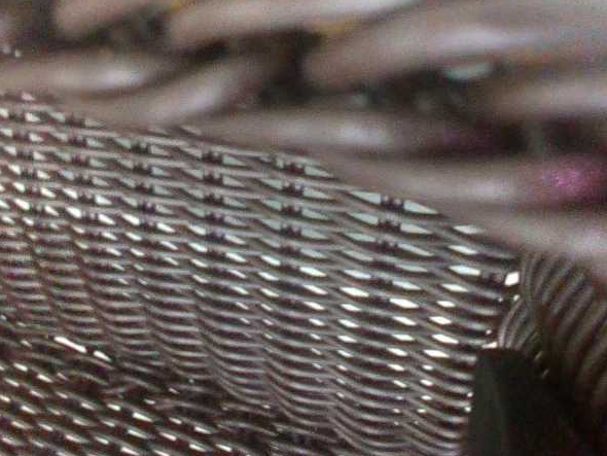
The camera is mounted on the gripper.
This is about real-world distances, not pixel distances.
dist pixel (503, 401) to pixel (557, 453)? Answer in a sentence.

The distance is about 1.5 cm.

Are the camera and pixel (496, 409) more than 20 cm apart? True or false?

false

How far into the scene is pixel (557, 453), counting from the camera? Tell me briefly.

Around 8.9 cm.

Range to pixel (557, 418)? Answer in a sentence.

The camera is 9.9 cm from pixel (557, 418).

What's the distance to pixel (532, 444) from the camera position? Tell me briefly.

Around 9.1 cm.

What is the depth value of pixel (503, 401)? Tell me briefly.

Roughly 10.3 cm.

